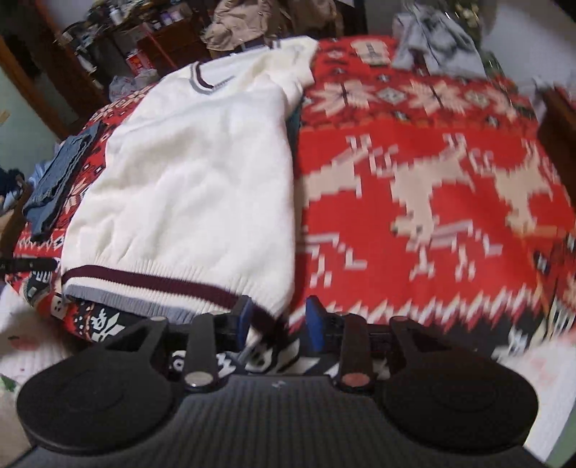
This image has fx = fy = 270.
- In this picture, how far from the camera is pixel (x=482, y=225)?
- approximately 0.174 m
- How far off is pixel (x=396, y=66) from whoever took this picture?
- approximately 0.313 m
- am i right that pixel (x=120, y=117) is further from camera than pixel (x=120, y=176)
- yes
- What's the z-distance of pixel (x=332, y=71) from the camera?
- approximately 0.341 m
- Relative to the camera, is pixel (x=212, y=82) nearer than pixel (x=453, y=72)?
- no
- I'm wondering how far pixel (x=212, y=82) is from pixel (x=482, y=225).
- approximately 0.456 m
